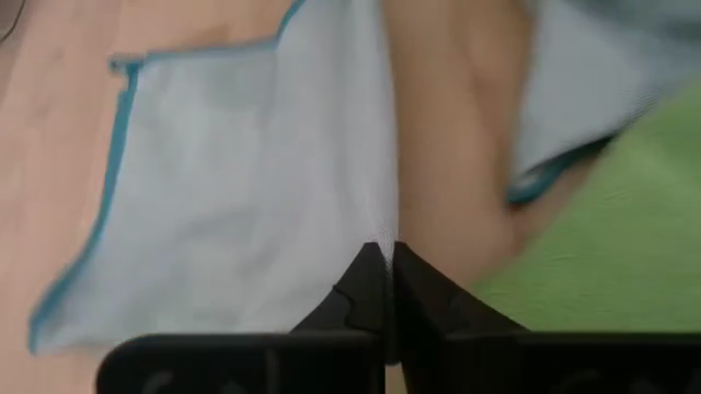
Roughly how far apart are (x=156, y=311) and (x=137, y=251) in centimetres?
3.5

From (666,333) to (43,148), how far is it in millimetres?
307

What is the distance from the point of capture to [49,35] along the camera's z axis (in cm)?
26.3

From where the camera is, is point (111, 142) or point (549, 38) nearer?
point (549, 38)

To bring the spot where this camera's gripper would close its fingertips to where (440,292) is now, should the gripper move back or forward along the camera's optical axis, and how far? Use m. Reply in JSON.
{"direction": "back", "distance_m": 0.037}

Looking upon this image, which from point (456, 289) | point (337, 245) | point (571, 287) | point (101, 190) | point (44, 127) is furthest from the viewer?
point (44, 127)

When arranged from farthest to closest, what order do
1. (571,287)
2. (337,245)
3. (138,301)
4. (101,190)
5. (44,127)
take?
(44,127) > (101,190) > (138,301) > (337,245) > (571,287)

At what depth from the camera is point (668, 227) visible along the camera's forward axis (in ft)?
0.413

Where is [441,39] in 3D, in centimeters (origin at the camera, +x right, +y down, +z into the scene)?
(4.7, -8.5, 18.8)

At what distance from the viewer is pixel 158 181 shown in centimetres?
20.1

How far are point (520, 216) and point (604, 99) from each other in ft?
0.201

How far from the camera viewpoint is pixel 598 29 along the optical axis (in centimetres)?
16.1

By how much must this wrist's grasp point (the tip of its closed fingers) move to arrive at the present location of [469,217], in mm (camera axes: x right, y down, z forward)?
(41, -11, 47)

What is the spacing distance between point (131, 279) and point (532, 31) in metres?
0.243

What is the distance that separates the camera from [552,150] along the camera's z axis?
14.8cm

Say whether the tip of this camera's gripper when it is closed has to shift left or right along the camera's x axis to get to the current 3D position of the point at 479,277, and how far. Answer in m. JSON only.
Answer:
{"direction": "right", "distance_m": 0.043}

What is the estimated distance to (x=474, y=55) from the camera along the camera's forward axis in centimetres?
18.1

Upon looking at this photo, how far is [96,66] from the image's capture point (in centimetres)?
24.2

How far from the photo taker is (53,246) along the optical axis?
0.201m

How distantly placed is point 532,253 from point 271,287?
11.3 cm

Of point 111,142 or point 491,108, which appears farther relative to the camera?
point 111,142

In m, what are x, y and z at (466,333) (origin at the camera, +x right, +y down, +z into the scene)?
(0.018, 0.021, 0.056)

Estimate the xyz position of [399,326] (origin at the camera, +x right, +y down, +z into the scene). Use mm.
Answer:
(11, 31, 87)

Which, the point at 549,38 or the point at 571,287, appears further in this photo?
the point at 549,38

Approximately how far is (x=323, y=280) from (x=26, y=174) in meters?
0.213

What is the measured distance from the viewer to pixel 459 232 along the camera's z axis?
156 millimetres

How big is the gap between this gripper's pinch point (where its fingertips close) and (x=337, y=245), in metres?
0.050
